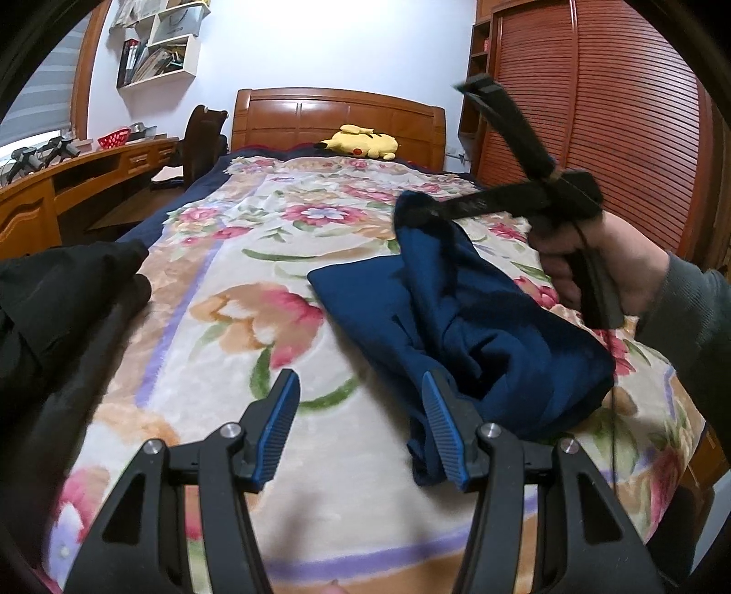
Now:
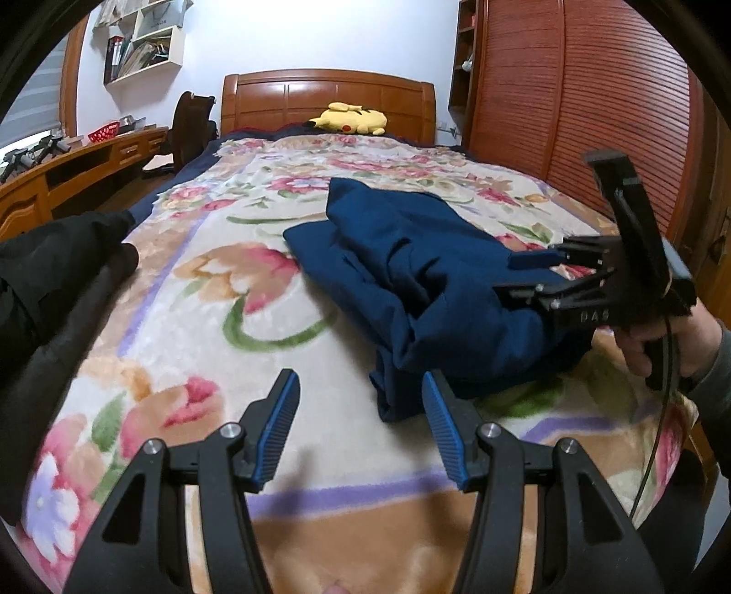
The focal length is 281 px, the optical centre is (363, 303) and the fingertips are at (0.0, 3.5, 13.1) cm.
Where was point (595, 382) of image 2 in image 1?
[603, 435]
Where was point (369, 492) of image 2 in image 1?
[401, 555]
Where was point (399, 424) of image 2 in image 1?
[436, 488]
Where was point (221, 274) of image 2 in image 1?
[242, 320]
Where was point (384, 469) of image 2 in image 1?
[419, 534]
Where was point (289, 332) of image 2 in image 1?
[319, 392]
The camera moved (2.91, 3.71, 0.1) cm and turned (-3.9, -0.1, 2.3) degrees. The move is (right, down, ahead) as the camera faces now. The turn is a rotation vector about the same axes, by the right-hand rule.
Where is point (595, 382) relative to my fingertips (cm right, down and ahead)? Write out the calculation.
Same point in image 1: (603, 435)
Lens distortion: too large to triangulate
Estimated depth ≈ 18.6 cm
Right of the camera ≈ 21.5 cm
Down from the camera ≈ 7.3 cm
From the fingertips = (right, down, depth) − fingertips = (21.5, 7.3, 18.6) − (0.0, 3.5, 13.1) = (21.5, 3.8, 5.5) cm
Would the fingertips close on that exact spot? no
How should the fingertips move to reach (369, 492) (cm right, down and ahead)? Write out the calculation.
Same point in image 1: (401, 555)
Lens distortion: too large to triangulate
Estimated depth ≈ 11.9 cm
Right of the camera ≈ 0.3 cm
Down from the camera ≈ 9.6 cm
From the fingertips = (right, down, depth) − fingertips = (0.3, 9.6, 11.9) − (0.0, 3.5, 13.1) = (0.3, 6.1, -1.2) cm
Would the fingertips close on that exact spot? no
